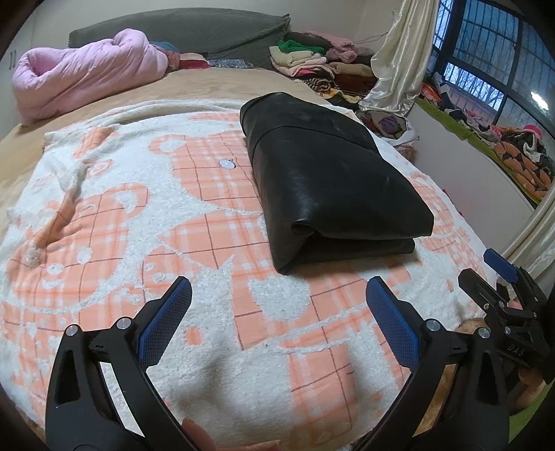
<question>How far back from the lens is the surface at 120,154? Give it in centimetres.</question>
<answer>30.0 cm</answer>
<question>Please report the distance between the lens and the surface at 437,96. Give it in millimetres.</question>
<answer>1300 mm</answer>
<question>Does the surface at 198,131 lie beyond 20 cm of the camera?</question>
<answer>yes</answer>
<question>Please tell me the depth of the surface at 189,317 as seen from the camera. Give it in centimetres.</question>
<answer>15.9 cm</answer>
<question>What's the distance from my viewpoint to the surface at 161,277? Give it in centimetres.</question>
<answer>17.6 cm</answer>
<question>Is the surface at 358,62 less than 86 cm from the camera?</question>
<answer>no</answer>
